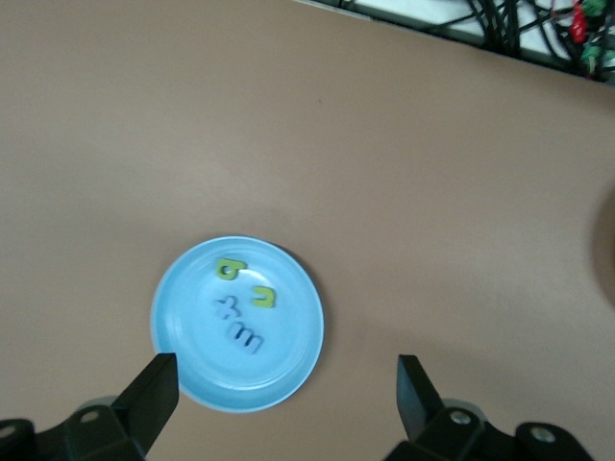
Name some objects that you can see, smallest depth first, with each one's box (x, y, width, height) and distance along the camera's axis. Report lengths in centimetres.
- green letter: [253, 286, 22, 22], 42.9 cm
- blue letter: [229, 322, 34, 32], 43.2 cm
- blue letter: [215, 297, 25, 23], 43.5 cm
- blue plate: [151, 236, 173, 176], 43.7 cm
- green letter: [216, 258, 32, 22], 43.8 cm

